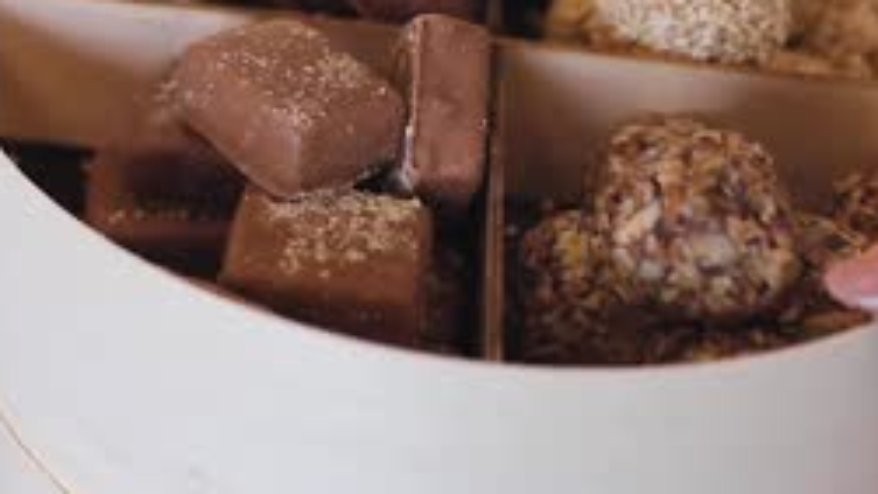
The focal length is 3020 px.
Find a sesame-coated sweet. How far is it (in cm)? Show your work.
Pixel: (694, 222)
Edge pixels: (613, 138), (778, 303)
Size in pixels = √((778 − 613)² + (303 − 138)²) = 233 px
Physical size ≈ 3.7 cm
Distance = focal length × physical size ÷ size in pixels = 3020 × 3.7 ÷ 233 = 48.0 cm
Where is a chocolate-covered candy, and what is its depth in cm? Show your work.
Pixel: (288, 106)
Edge pixels: (176, 68), (397, 148)
Size in pixels = √((397 − 176)² + (148 − 68)²) = 235 px
Physical size ≈ 3.8 cm
Distance = focal length × physical size ÷ size in pixels = 3020 × 3.8 ÷ 235 = 48.8 cm
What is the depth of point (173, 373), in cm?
46.8
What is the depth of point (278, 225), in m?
0.484
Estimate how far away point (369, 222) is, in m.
0.484
